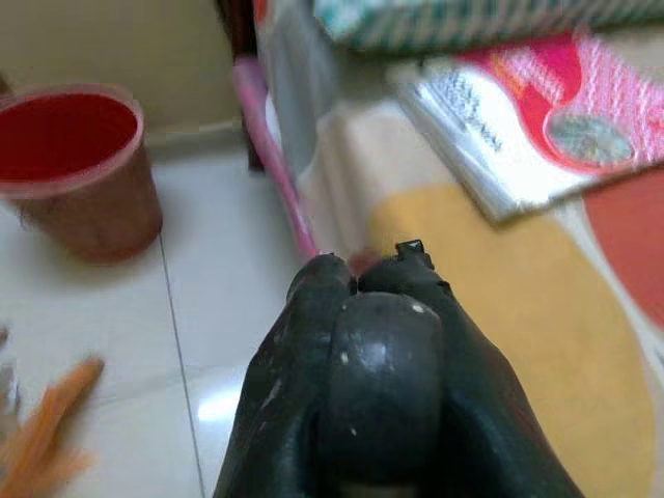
Question: Please tell me the depth of the spot at [25, 95] as seen from the camera. In millimeters, please.
Answer: 817 millimeters

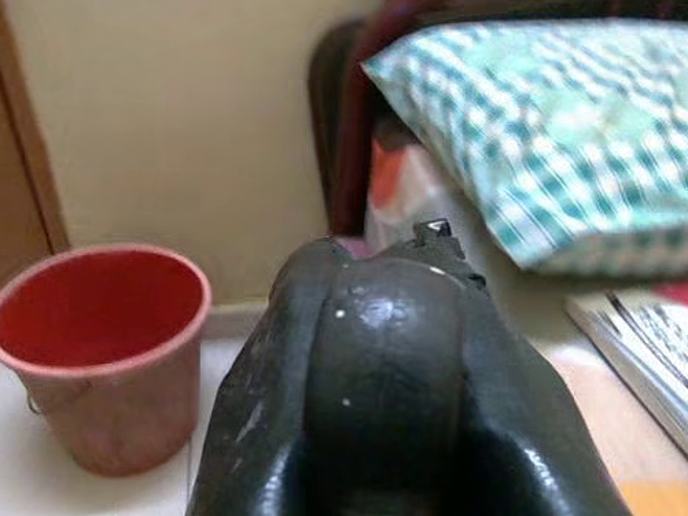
Question: Please tell me the depth of the spot at [549, 206] as seen from the camera. In millimeters, please.
Answer: 413 millimeters

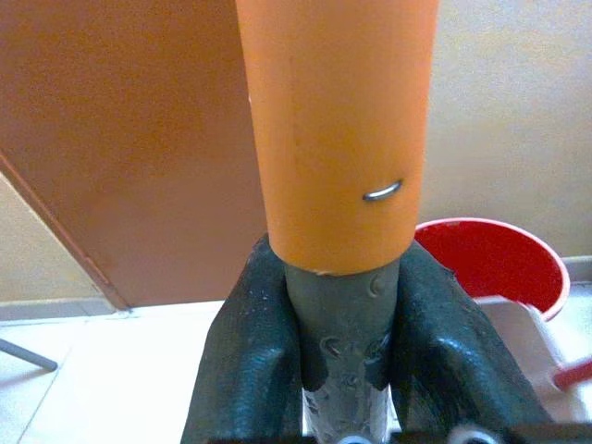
Question: Please tell me the depth of the spot at [34, 184] as seen from the camera. In millimeters, please.
Answer: 849 millimeters

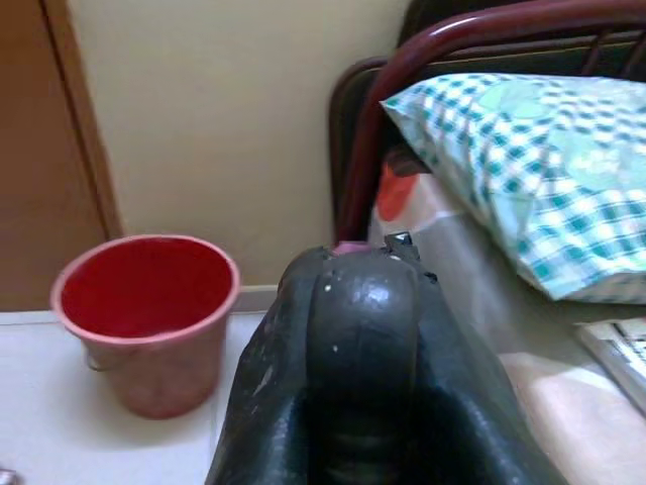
Question: Please tell me the depth of the spot at [609, 127] as seen from the camera. In millimeters, please.
Answer: 438 millimeters

